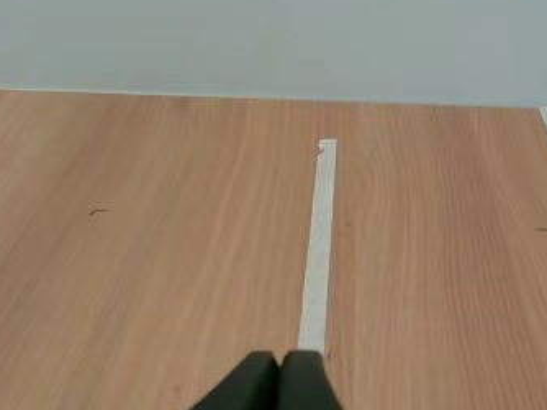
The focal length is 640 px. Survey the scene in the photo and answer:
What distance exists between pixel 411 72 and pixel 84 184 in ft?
0.779

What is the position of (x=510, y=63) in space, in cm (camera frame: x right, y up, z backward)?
(17.2, 10.3, -44.3)

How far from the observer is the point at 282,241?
0.347 meters

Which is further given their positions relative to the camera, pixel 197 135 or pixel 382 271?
pixel 197 135

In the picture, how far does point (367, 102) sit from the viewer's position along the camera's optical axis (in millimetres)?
474

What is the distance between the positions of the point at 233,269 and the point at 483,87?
0.249 m

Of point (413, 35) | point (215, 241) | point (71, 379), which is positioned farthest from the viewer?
point (413, 35)

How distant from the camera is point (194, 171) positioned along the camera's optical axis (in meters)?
0.405

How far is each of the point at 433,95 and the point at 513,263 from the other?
18.3cm

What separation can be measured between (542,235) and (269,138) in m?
0.190

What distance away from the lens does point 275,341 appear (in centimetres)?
28.8

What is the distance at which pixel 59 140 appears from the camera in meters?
0.442

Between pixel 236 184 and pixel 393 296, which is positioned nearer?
pixel 393 296

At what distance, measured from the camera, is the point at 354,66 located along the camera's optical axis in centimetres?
46.1

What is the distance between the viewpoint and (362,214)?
1.192 ft

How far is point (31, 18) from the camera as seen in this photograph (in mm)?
471

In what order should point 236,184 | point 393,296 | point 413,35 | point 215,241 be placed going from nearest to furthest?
point 393,296, point 215,241, point 236,184, point 413,35

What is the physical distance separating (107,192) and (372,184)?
158 mm

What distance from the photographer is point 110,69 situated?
48.8cm

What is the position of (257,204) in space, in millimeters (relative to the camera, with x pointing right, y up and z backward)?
(-8, 0, -375)

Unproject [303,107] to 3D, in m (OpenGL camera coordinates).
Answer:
(0.023, 0.072, -0.472)

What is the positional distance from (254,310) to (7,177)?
19.4 cm

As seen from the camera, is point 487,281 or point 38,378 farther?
point 487,281
